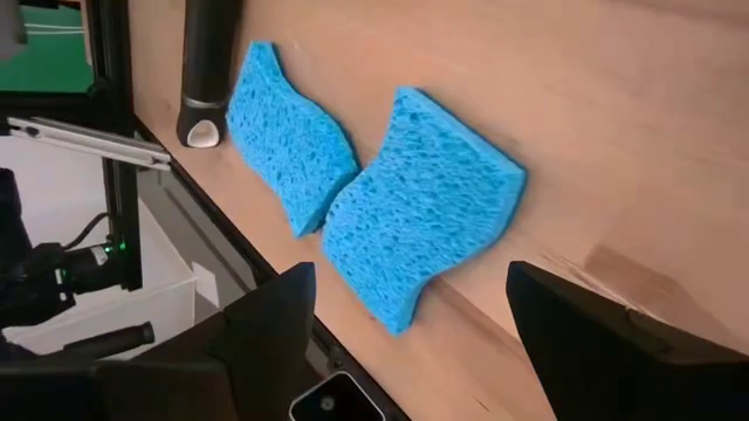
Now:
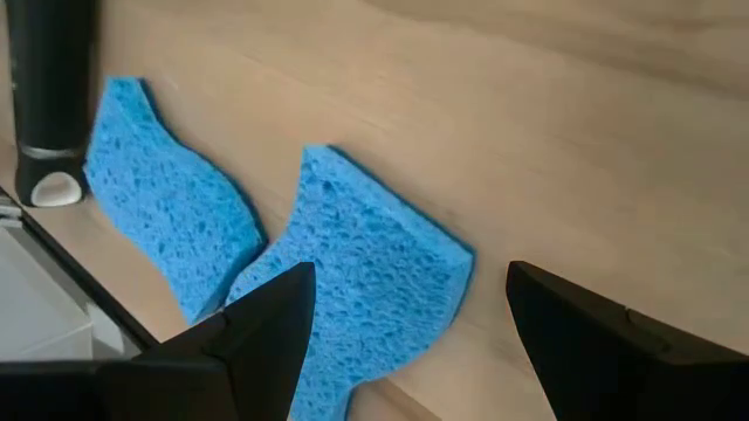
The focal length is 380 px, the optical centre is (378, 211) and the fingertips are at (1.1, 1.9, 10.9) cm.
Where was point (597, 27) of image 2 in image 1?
out of view
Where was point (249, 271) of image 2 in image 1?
[347, 190]
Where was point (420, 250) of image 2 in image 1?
[481, 162]
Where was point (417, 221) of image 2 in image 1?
[481, 144]
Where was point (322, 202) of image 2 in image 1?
[408, 130]
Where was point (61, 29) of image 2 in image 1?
[220, 9]
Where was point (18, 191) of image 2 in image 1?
[178, 134]
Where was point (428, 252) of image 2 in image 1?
[488, 163]
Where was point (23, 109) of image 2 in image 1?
[188, 71]
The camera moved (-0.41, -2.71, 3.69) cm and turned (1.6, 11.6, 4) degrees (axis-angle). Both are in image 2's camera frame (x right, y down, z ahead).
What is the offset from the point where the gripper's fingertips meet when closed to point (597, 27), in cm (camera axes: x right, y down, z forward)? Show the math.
In image 1: out of view, so can't triangulate
Depth by eye: about 8.9 cm
Right of the camera = (x - centre x) * depth / focal length = (597 - 378) * 8.9 / 380 = 5.1 cm
Down from the camera = (y - centre y) * depth / focal length = (27 - 211) * 8.9 / 380 = -4.3 cm
Offset = (right, down, depth) - fingertips = (5.1, -4.3, 8.9) - (1.1, 1.9, 10.9) = (4.0, -6.2, -2.0) cm
Between the fingers? no
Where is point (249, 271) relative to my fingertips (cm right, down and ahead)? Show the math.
In image 1: (347, 190)
Lens distortion: small
Without the rotation = (347, 190) rotated by (-1.6, -11.6, -4) degrees = (266, 205)
Disparity in y = 205 - 271 = -66 px
Pixels from centre = 205 - 211 = -6 px
Depth = (focal length * move down - pixels from centre * move ahead) / disparity = (380 * (-2.71) - (-6) * 3.69) / (-66) = (-1029.8 - (-22.14)) / (-66) = -1007.66 / (-66) = 15.3 cm
Right of the camera = (x - centre x) * depth / focal length = (249 - 378) * 15.3 / 380 = -5.2 cm
Down from the camera = (y - centre y) * depth / focal length = (271 - 211) * 15.3 / 380 = 2.4 cm
Offset = (right, down, depth) - fingertips = (-5.2, 2.4, 15.3) - (1.1, 1.9, 10.9) = (-6.3, 0.5, 4.4) cm
Between the fingers? no
